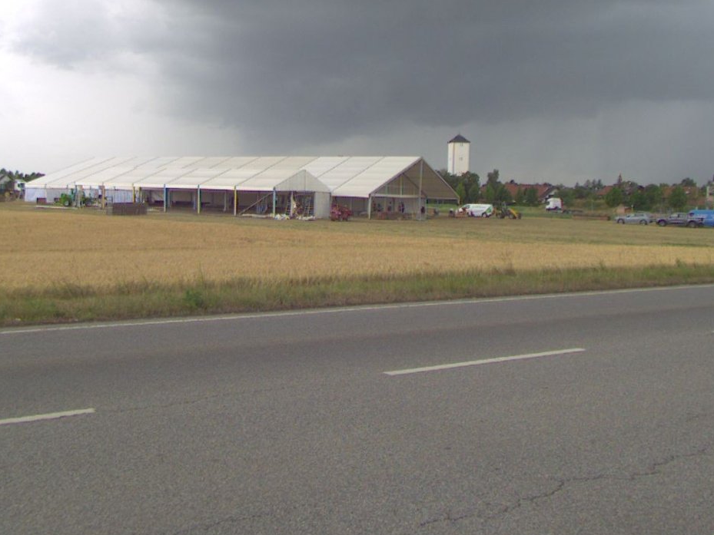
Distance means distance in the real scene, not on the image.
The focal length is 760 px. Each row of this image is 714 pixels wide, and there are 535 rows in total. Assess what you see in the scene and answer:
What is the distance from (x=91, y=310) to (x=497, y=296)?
7.02 metres

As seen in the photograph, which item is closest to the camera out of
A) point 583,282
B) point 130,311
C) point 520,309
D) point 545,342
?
point 545,342

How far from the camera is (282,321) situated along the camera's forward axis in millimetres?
9986

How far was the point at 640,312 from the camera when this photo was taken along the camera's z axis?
12.4 m

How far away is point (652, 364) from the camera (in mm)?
8221

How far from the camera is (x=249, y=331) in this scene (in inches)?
350

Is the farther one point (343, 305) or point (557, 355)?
point (343, 305)

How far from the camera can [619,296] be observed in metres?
14.6

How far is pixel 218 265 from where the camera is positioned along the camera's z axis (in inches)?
653

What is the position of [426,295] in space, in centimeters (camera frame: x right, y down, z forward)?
(114, 44, 1361)

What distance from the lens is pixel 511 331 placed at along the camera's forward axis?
9.98 m

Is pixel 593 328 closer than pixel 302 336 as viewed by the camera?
No

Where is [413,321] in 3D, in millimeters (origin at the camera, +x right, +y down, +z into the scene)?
(706, 681, 10367)

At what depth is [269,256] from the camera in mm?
19167

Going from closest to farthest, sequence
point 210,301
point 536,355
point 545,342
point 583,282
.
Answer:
point 536,355 < point 545,342 < point 210,301 < point 583,282

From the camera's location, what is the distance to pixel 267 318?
10.1 m

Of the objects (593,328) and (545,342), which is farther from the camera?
(593,328)

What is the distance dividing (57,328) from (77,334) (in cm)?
54

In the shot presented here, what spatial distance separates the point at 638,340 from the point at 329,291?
477 cm

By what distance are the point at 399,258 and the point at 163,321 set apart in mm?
11148

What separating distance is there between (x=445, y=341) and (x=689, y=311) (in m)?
5.43

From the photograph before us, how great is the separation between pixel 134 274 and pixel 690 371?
31.7 ft

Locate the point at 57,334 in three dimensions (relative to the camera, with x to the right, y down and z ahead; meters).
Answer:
(-3.39, 0.75, 8.22)
